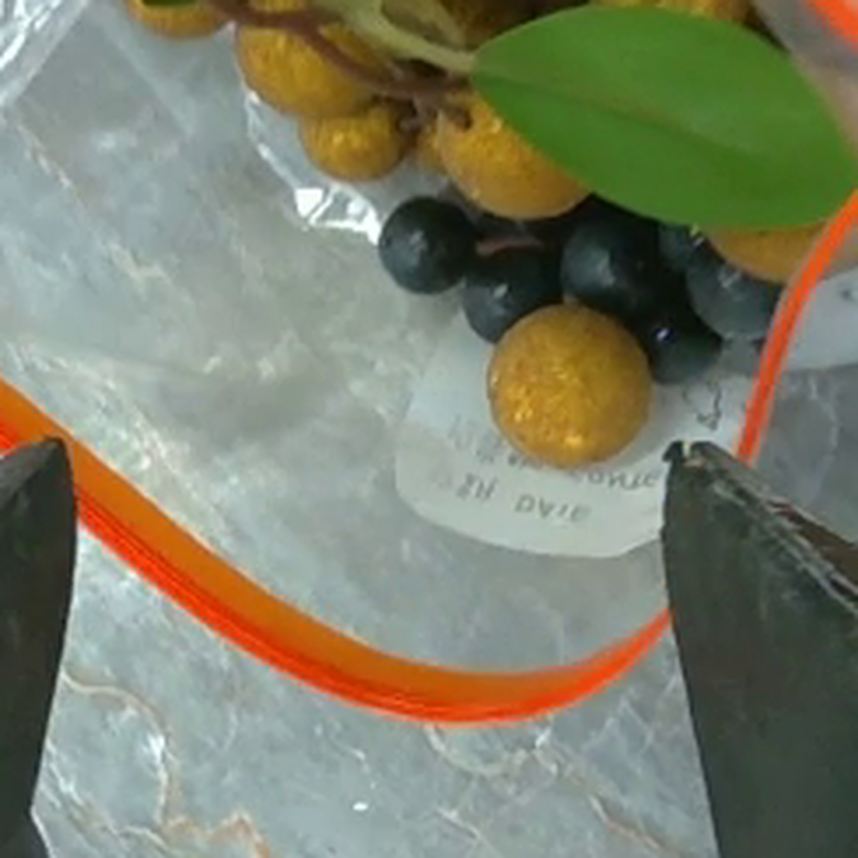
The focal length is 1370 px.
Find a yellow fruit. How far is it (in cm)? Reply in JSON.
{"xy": [572, 390], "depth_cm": 22.3}
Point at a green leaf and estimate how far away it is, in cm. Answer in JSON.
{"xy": [674, 110], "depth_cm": 15.7}
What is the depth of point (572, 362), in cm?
22.4
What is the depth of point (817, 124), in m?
0.153
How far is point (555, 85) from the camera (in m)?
0.161
